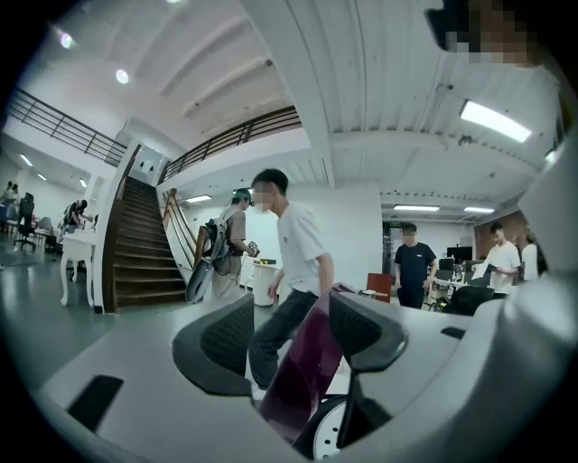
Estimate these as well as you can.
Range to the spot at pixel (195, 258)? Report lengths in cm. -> 192.9
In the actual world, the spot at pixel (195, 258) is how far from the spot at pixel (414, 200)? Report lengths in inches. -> 192.4
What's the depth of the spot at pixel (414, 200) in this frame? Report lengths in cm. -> 273.1
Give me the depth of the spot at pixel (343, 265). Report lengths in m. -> 2.430
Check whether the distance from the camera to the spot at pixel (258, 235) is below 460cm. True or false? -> True.
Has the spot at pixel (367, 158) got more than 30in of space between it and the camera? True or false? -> True.
